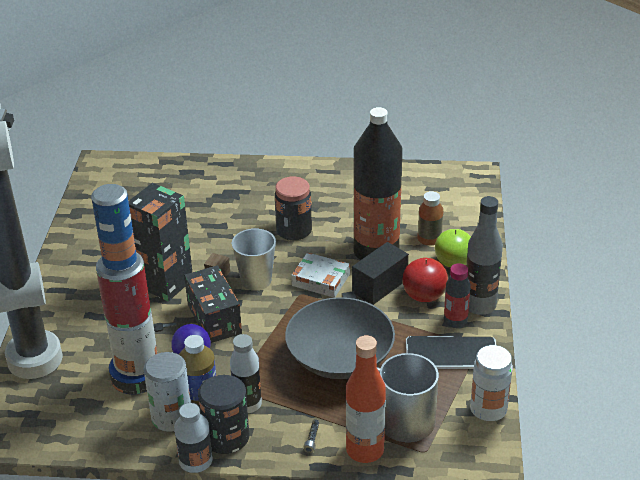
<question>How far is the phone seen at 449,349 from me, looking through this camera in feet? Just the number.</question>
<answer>6.5</answer>
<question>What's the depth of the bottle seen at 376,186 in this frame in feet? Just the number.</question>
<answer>6.8</answer>
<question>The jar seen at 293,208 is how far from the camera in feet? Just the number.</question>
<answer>7.2</answer>
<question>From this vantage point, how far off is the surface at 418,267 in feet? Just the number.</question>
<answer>6.8</answer>
